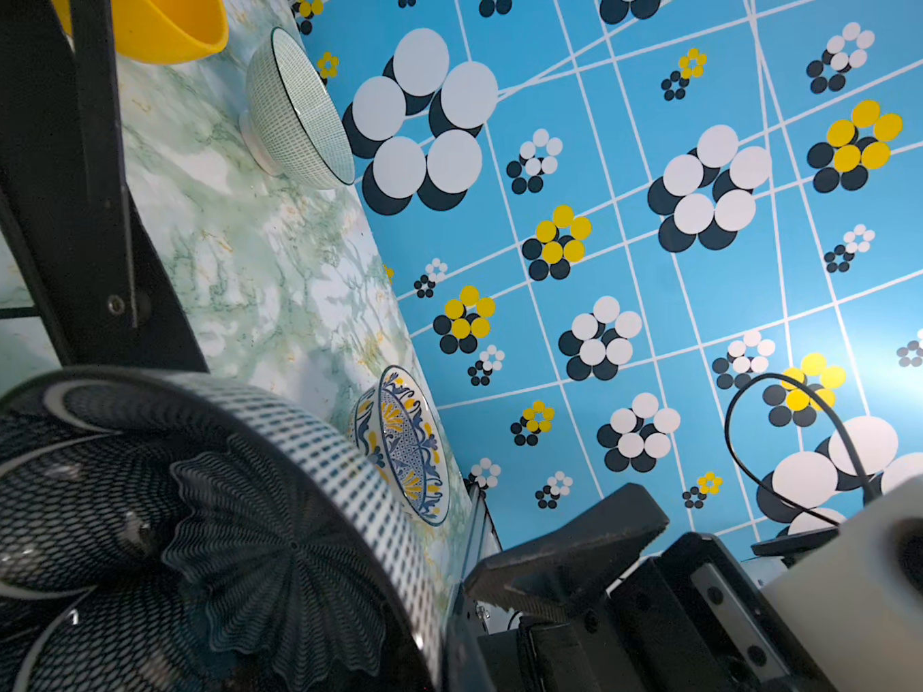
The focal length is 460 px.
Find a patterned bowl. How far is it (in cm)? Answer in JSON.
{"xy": [377, 430], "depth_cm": 31.6}
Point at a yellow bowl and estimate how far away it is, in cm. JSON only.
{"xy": [167, 32], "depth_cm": 21.9}
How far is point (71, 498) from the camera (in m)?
0.110
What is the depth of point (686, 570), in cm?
18.0
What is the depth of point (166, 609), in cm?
12.9
